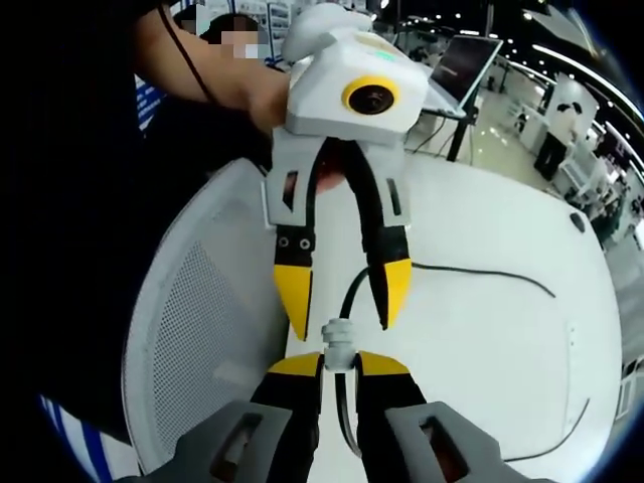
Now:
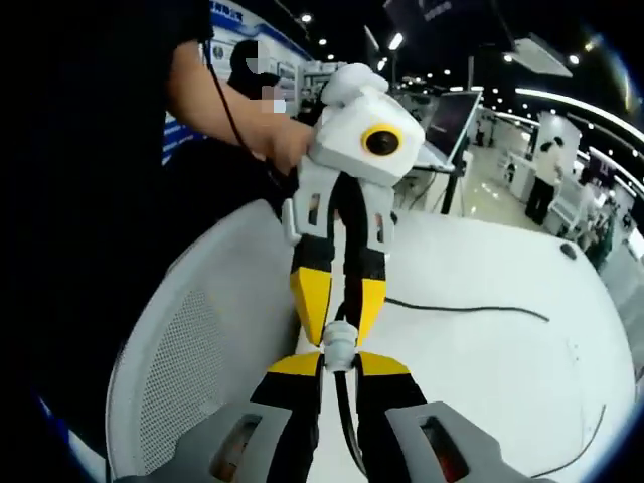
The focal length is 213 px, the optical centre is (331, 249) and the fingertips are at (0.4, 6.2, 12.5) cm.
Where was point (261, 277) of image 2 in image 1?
[255, 241]
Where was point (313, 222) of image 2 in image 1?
[290, 207]
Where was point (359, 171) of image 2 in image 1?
[350, 134]
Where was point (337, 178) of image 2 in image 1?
[321, 147]
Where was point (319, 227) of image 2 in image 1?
[296, 214]
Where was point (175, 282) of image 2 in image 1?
[168, 255]
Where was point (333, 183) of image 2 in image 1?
[315, 154]
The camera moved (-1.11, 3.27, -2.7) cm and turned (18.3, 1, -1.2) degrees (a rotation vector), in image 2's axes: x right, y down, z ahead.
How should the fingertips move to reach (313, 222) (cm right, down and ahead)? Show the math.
Match in image 1: (290, 207)
Lens distortion: small
With the camera's turn undone = (290, 207) rotated by (-18.3, -1, 1.2) degrees = (287, 275)
Disparity in y = 275 - 222 = 53 px
Pixels from centre = 275 - 249 = 26 px
Depth = (focal length * move down - pixels from centre * move ahead) / disparity = (213 * 3.27 - 26 * (-2.7)) / 53 = (696.51 - (-70.2)) / 53 = 766.71 / 53 = 14.5 cm
Right of the camera = (x - centre x) * depth / focal length = (313 - 331) * 14.5 / 213 = -1.2 cm
Down from the camera = (y - centre y) * depth / focal length = (222 - 249) * 14.5 / 213 = -1.8 cm
Offset = (right, down, depth) - fingertips = (-1.2, -1.8, 14.5) - (0.4, 6.2, 12.5) = (-1.6, -8.0, 2.0) cm
Between the fingers? no
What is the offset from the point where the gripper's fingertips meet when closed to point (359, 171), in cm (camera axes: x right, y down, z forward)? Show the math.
Match in image 1: (350, 134)
Lens distortion: noticeable, but triangulation still works here
With the camera's turn undone = (350, 134) rotated by (-18.3, -1, 1.2) degrees = (346, 212)
Disparity in y = 212 - 171 = 41 px
Pixels from centre = 212 - 249 = -37 px
Depth = (focal length * move down - pixels from centre * move ahead) / disparity = (213 * 3.27 - (-37) * (-2.7)) / 41 = (696.51 - 99.9) / 41 = 596.61 / 41 = 14.6 cm
Right of the camera: about 2.0 cm
Down from the camera: about -5.7 cm
Offset = (right, down, depth) - fingertips = (2.0, -5.7, 14.6) - (0.4, 6.2, 12.5) = (1.6, -11.9, 2.1) cm
Between the fingers? no
